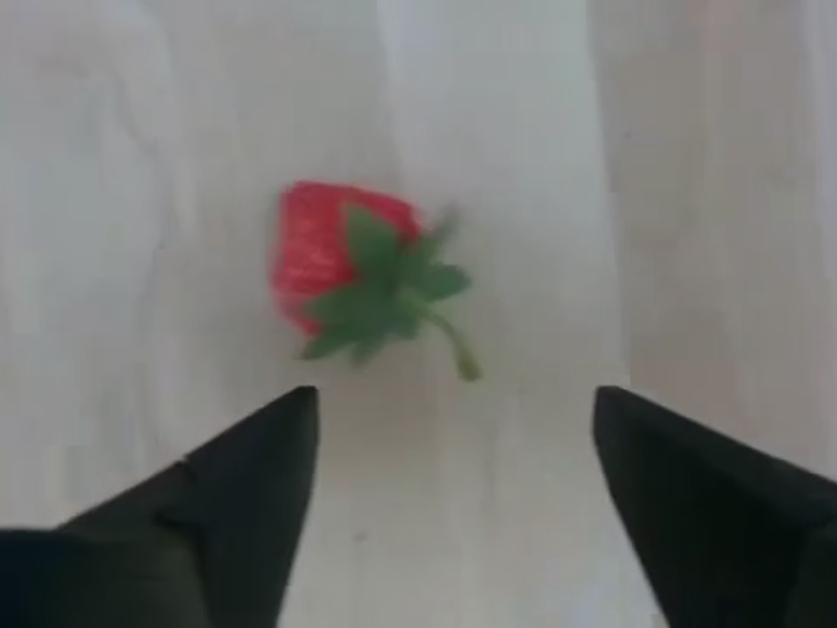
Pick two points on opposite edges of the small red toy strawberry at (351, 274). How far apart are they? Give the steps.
Actual span ≈ 4.4 cm
Edge pixels: (276, 265), (464, 290)
Span in the image = √((464 - 276)² + (290 - 265)²) = 190 px
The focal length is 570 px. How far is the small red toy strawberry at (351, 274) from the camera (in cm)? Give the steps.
Distance from the camera = focal length × actual span / span in the image = 570 × 4.4 / 190 = 13.2 cm
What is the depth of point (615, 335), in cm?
13.3
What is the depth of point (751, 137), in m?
0.130
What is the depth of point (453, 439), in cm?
13.5
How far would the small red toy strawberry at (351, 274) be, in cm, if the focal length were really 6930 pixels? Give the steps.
Distance from the camera = focal length × actual span / span in the image = 6930 × 4.4 / 190 = 160.5 cm
